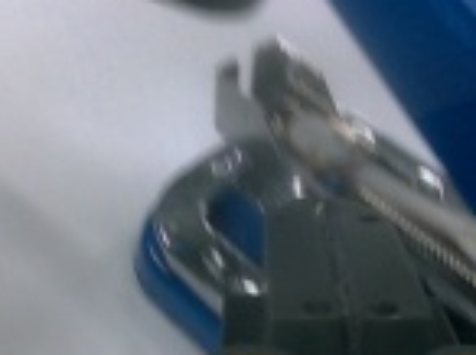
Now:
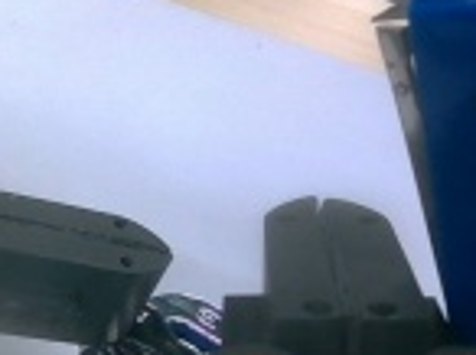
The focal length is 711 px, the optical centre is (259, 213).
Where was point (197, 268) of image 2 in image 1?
[343, 94]
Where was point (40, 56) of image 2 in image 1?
out of view
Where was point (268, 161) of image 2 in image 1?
out of view
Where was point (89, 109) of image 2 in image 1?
out of view
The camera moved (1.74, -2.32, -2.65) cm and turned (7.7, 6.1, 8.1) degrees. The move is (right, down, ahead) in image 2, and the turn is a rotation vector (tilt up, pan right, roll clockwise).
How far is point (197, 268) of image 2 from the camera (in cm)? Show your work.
In image 1: (343, 94)
Lens distortion: small
Without the rotation = (343, 94) rotated by (-7.7, -6.1, -8.1) degrees = (256, 186)
Disparity in y = 186 − 268 = -82 px
Pixels from centre = 186 − 213 = -27 px
Depth = (focal length × move down − pixels from centre × move ahead) / disparity = (711 × (-2.32) − (-27) × (-2.65)) / (-82) = (-1649.52 − 71.55) / (-82) = -1721.07 / (-82) = 21.0 cm
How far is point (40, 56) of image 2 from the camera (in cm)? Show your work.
In image 1: out of view, so can't triangulate
Depth ≈ 29.2 cm
